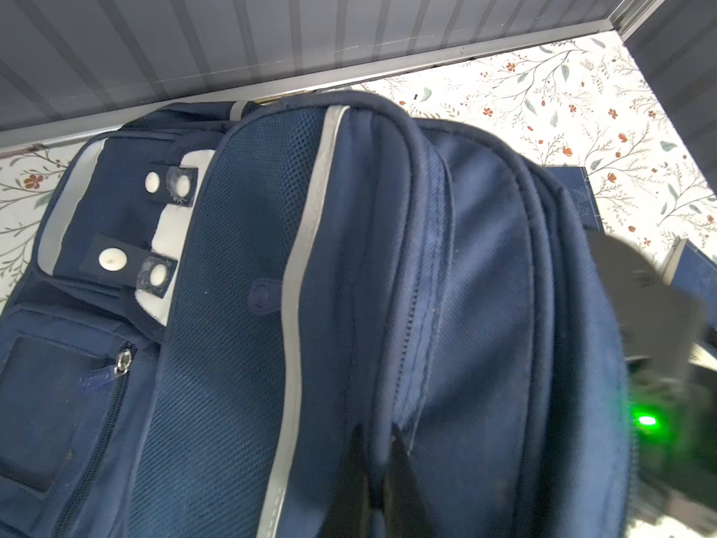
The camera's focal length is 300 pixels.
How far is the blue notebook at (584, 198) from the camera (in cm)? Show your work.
Real size ≈ 8.8 cm
Edges: (563, 166), (601, 224)
Size in pixels = √((601 - 563)² + (224 - 166)²) = 69 px
Depth = focal length · real size / size in pixels = 300 · 8.8 / 69 = 38.3 cm
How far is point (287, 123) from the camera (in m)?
0.119
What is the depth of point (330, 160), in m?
0.111
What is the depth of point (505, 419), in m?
0.087
